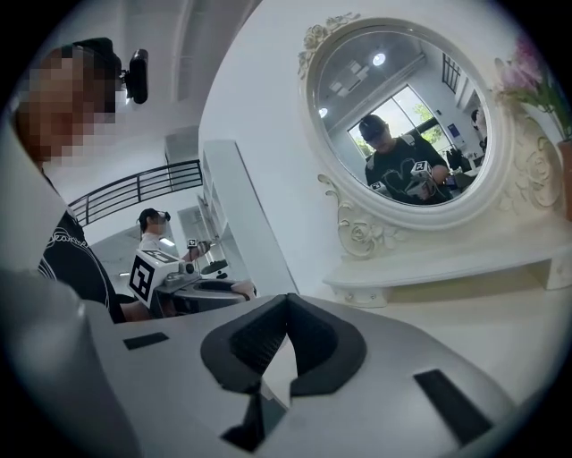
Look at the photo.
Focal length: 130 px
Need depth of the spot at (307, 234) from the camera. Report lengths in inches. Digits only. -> 24.5
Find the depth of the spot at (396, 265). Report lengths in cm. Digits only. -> 28.3
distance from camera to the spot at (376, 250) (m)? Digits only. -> 0.361
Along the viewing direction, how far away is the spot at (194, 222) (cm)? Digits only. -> 247.0
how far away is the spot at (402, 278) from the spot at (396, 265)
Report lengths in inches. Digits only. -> 2.9
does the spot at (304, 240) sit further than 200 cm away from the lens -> no
